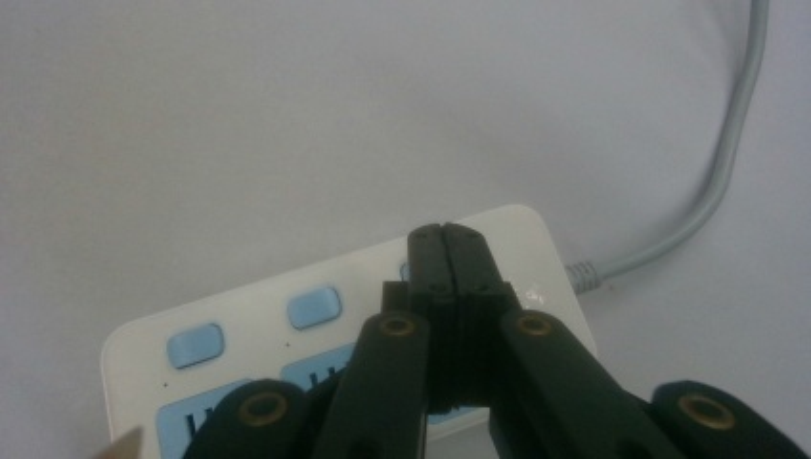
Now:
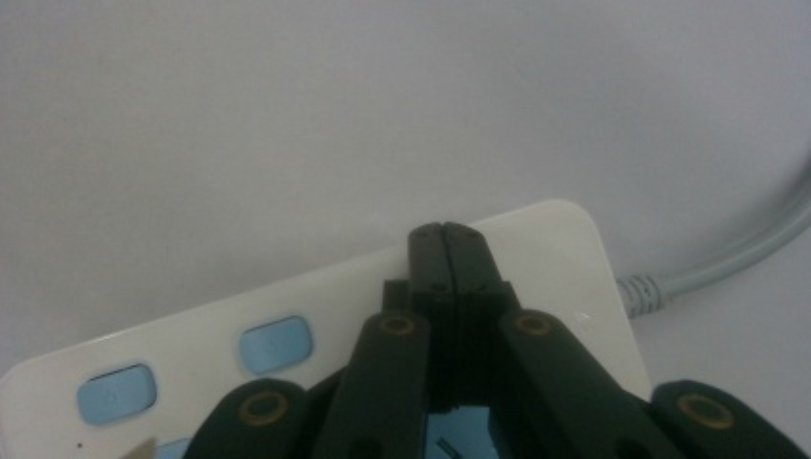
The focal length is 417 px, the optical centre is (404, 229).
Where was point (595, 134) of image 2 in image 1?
[545, 168]
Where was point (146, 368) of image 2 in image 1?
[217, 326]
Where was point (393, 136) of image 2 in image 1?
[395, 171]
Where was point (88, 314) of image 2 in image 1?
[159, 304]
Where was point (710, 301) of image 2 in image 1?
[642, 290]
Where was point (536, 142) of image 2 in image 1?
[502, 174]
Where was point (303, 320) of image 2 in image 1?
[334, 290]
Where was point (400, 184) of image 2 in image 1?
[402, 205]
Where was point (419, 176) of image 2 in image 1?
[416, 199]
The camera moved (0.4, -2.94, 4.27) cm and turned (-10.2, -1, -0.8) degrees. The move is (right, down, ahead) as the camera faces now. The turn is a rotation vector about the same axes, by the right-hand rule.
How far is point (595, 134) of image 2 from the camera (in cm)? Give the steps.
In image 1: (545, 168)
Lens distortion: small
With the camera's turn undone = (545, 168) rotated by (10.2, 1, 0.8) degrees = (561, 91)
Shift in y = 91 - 134 = -43 px
Pixels from centre = 91 - 229 = -138 px
Depth = (focal length * move down - pixels from centre * move ahead) / shift = (417 * (-2.94) - (-138) * 4.27) / (-43) = (-1225.98 - (-589.26)) / (-43) = -636.72 / (-43) = 14.8 cm
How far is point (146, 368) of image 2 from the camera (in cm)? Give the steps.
In image 1: (217, 326)
Lens distortion: small
With the camera's turn undone = (217, 326) rotated by (10.2, 1, 0.8) degrees = (229, 247)
Shift in y = 247 - 368 = -121 px
Pixels from centre = 247 - 229 = 18 px
Depth = (focal length * move down - pixels from centre * move ahead) / shift = (417 * (-2.94) - 18 * 4.27) / (-121) = (-1225.98 - 76.86) / (-121) = -1302.84 / (-121) = 10.8 cm
